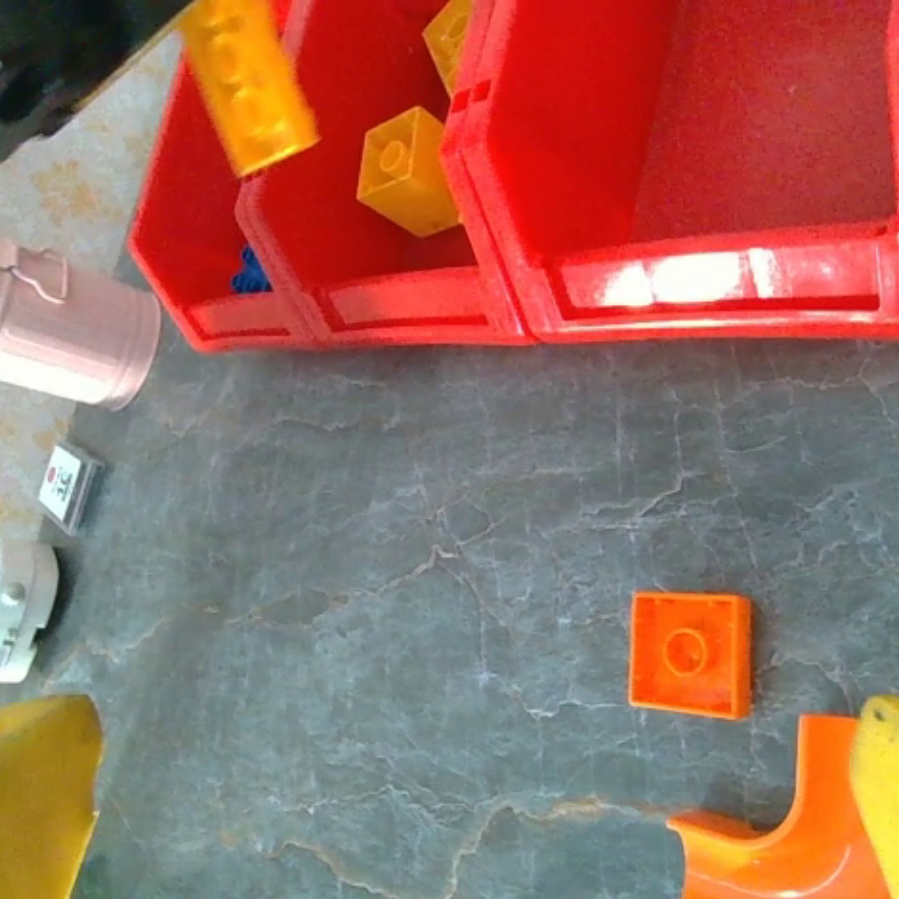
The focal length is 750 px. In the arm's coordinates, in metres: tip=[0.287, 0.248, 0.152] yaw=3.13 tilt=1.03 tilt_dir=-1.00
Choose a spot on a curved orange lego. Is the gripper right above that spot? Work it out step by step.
Curved orange lego: at (814, 867)
Where the gripper would land: (814, 725)
Gap right in the image ≈ -0.007 m
Gap up in the image ≈ -0.032 m
Image right, in the arm's axes = (cos(yaw), sin(yaw)) = (cos(3.13), sin(3.13)) = (-1.000, 0.012)
Image up, in the arm's axes = (-sin(yaw), cos(yaw)) = (-0.012, -1.000)
Move = gap right × image right + gap up × image up = -0.007 × (-1.000, 0.012) + (-0.032) × (-0.012, -1.000) = (0.007, 0.032) m
New position = tip + move = (0.287, 0.248) + (0.007, 0.032) = (0.294, 0.280) m
Length of the move = √(0.007² + 0.032²) = 0.033 m
Lined up (within 0.02 m)? 0.033 ≥ 0.02, so no
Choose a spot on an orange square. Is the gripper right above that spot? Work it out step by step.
Orange square: at (689, 663)
Where the gripper would land: (814, 725)
Gap right in the image ≈ -0.034 m
Gap up in the image ≈ 0.016 m
Image right, in the arm's axes = (cos(yaw), sin(yaw)) = (cos(3.13), sin(3.13)) = (-1.000, 0.012)
Image up, in the arm's axes = (-sin(yaw), cos(yaw)) = (-0.012, -1.000)
Move = gap right × image right + gap up × image up = -0.034 × (-1.000, 0.012) + 0.016 × (-0.012, -1.000) = (0.034, -0.016) m
New position = tip + move = (0.287, 0.248) + (0.034, -0.016) = (0.321, 0.232) m
Length of the move = √(0.034² + (-0.016)²) = 0.038 m
Lined up (within 0.02 m)? 0.038 ≥ 0.02, so no
